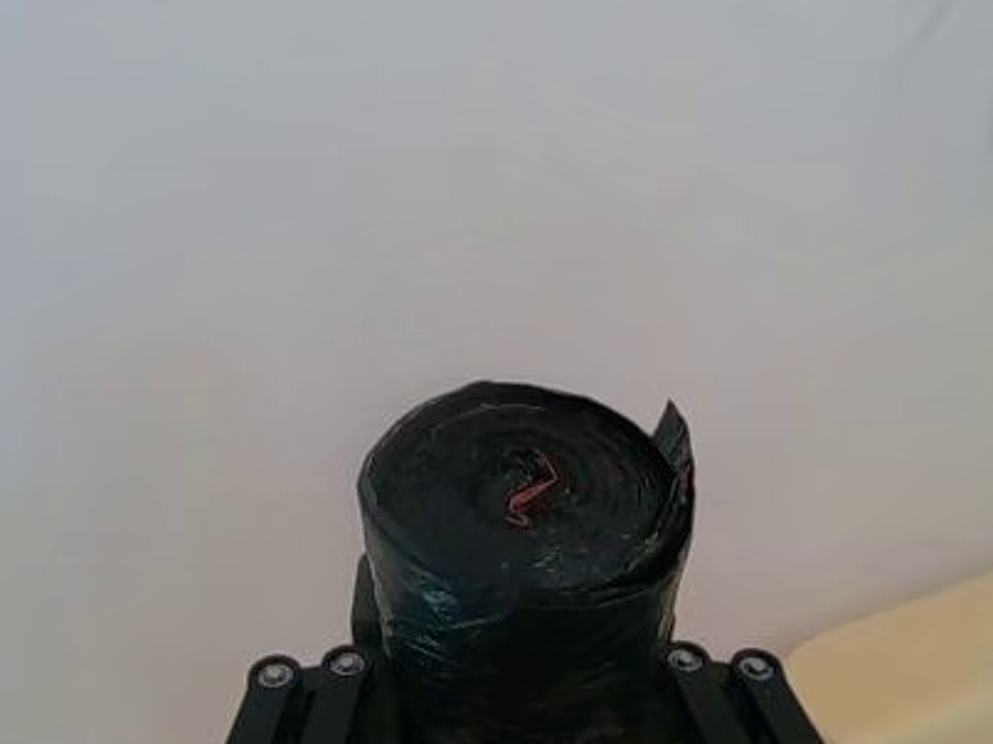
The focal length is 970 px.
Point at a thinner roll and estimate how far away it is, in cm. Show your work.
Position in the image: (526, 511)
Endpoints: (373, 583), (676, 583)
Span in the image = 676 − 373 = 303 px
Real span ≈ 4.5 cm
Distance = focal length × real span ÷ span in the image = 970 × 4.5 ÷ 303 = 14.4 cm
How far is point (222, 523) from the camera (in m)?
0.41
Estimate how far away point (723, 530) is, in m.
0.51
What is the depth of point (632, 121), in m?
0.40
